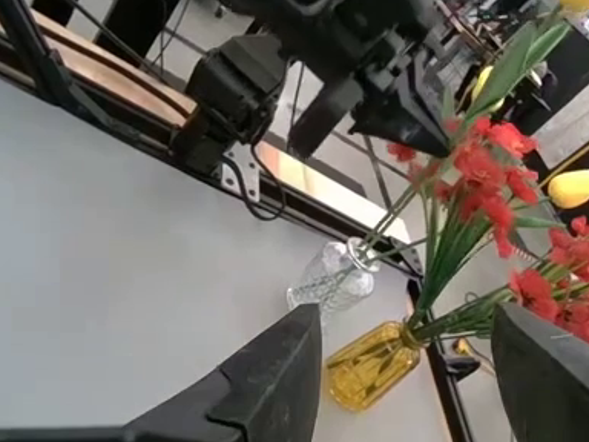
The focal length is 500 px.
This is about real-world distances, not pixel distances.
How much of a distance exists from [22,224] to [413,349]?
0.354 meters

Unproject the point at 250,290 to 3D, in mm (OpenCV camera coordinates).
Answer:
(-44, 74, 532)

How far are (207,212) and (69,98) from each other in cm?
17.2

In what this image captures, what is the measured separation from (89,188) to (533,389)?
478mm

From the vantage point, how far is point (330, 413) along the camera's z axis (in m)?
0.487

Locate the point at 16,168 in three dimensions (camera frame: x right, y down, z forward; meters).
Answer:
(-0.235, -0.044, 0.461)

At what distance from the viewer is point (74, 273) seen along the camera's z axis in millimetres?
426

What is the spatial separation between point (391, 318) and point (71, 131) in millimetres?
432

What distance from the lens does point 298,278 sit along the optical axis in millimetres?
566

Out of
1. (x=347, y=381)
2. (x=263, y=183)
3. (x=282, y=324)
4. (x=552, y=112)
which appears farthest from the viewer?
(x=552, y=112)

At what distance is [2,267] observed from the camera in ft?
1.292

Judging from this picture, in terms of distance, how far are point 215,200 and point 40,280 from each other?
0.747ft

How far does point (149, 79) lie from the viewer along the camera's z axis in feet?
2.106

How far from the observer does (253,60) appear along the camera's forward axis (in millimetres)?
518

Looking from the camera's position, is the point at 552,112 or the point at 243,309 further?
the point at 552,112

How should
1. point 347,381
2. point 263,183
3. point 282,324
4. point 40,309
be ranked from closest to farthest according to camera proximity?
point 282,324, point 40,309, point 347,381, point 263,183

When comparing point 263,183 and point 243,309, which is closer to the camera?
point 243,309

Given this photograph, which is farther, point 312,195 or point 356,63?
point 312,195

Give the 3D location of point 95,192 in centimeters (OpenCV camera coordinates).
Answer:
(-18.3, -2.6, 49.6)

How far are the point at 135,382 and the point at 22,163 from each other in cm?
22.0

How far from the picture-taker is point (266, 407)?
0.065 meters

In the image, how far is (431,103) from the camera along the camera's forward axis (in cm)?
38.2

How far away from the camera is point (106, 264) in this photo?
44.9 cm
